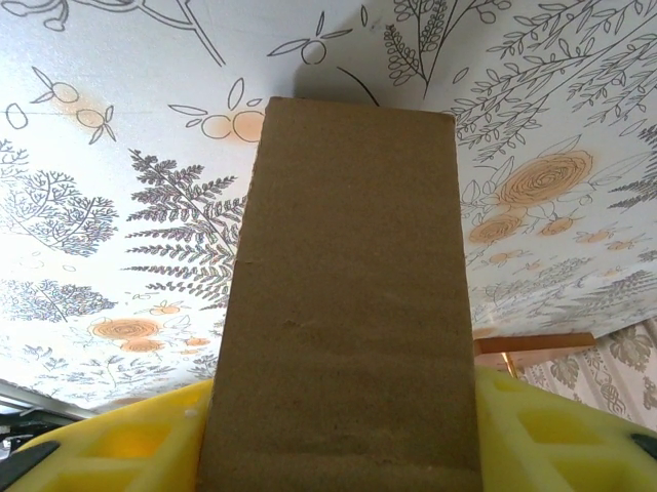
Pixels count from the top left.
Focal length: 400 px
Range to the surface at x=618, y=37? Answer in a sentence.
It's roughly 11.2 centimetres from the lens.
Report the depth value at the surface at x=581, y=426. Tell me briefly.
About 6.9 centimetres from the camera.
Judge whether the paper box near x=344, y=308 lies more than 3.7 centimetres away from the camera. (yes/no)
yes
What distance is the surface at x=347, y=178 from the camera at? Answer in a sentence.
The surface at x=347, y=178 sits about 9.4 centimetres away.
